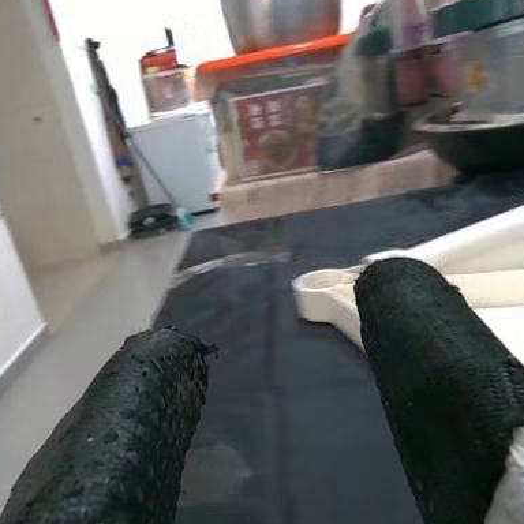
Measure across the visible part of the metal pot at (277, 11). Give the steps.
Actual size: about 26.1 cm
Opposite edges: (224, 11), (340, 11)
Size in pixels = 340 - 224 = 116 px
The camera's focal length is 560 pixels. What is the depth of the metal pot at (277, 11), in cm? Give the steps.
Distance = focal length * actual size / size in pixels = 560 * 26.1 / 116 = 126.0 cm
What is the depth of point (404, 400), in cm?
8.1
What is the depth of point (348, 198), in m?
1.260
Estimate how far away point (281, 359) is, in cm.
51.2
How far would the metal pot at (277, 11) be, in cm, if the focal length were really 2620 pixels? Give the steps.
Distance = focal length * actual size / size in pixels = 2620 * 26.1 / 116 = 589.5 cm
